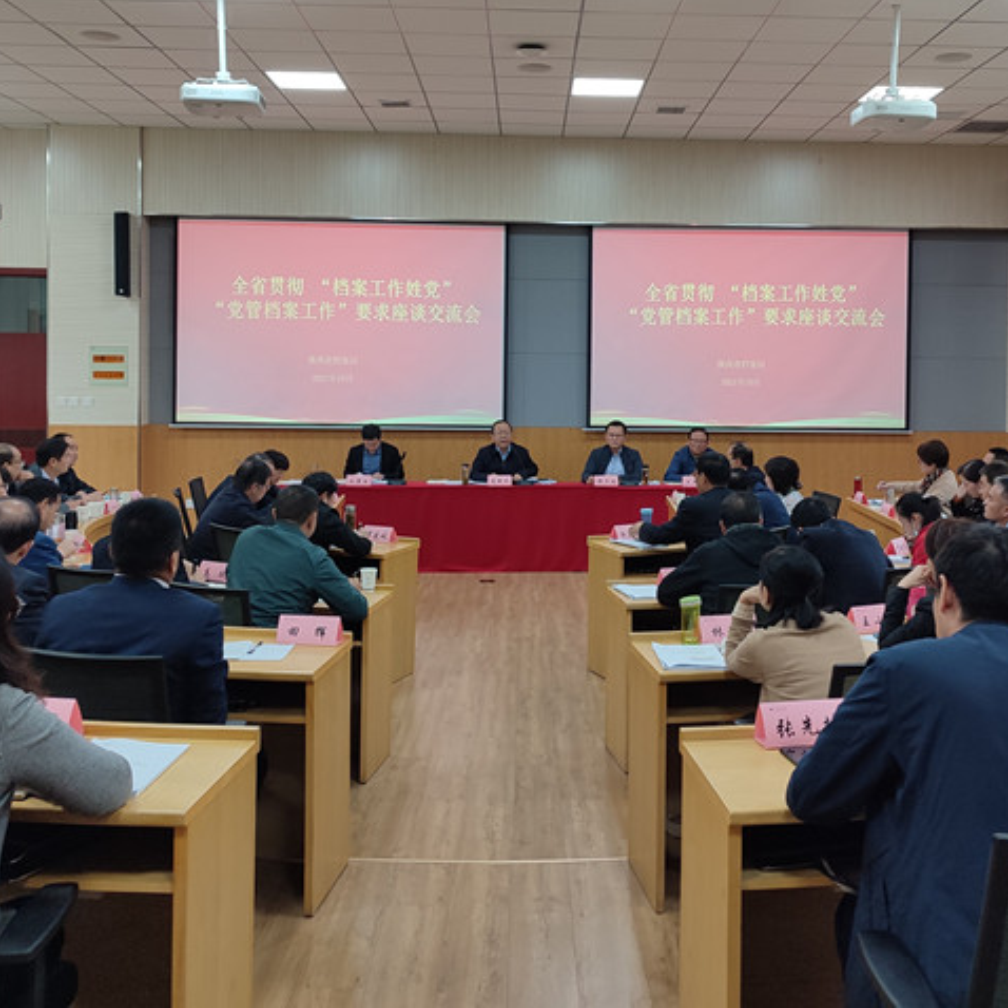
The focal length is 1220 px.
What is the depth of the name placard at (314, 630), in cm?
423.0
